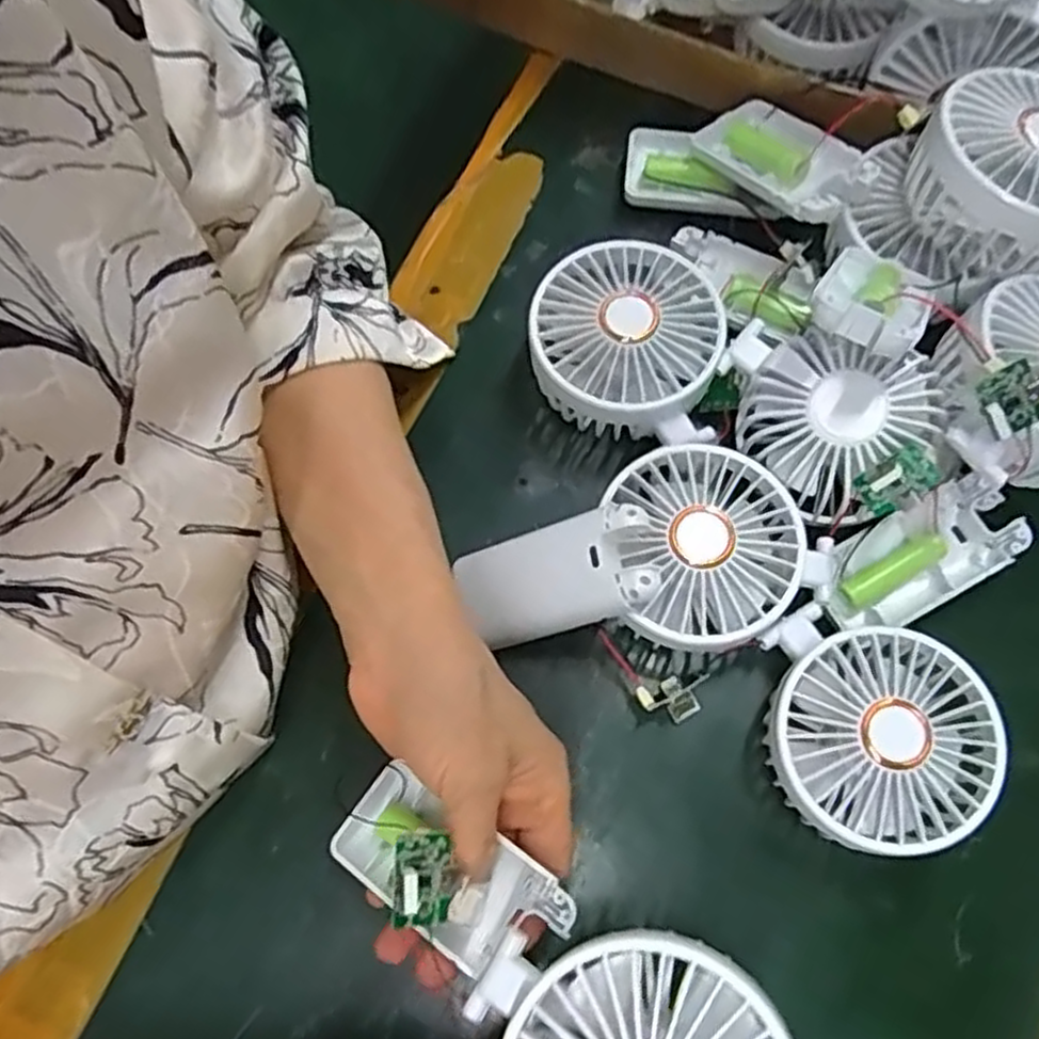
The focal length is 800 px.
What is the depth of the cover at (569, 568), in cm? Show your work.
Edges: (459, 591), (648, 525)
Actual size: about 8.3 cm
Size in pixels = sqrt((648 - 459)^2 + (591 - 525)^2) = 200 px
Depth = focal length * actual size / size in pixels = 800 * 8.3 / 200 = 33.2 cm
